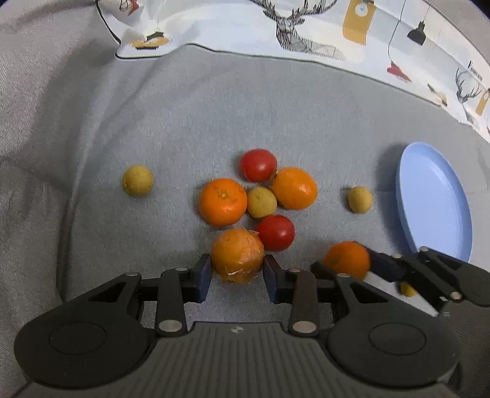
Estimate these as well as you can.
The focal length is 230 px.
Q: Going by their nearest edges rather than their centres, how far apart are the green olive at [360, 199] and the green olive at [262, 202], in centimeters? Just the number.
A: 8
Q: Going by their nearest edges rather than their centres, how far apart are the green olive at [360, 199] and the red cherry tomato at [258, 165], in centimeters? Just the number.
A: 8
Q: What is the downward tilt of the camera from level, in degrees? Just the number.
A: 69
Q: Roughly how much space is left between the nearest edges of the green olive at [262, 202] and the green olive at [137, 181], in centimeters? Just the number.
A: 8
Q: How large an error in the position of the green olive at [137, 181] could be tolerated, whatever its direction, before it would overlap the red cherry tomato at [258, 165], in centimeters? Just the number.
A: 8
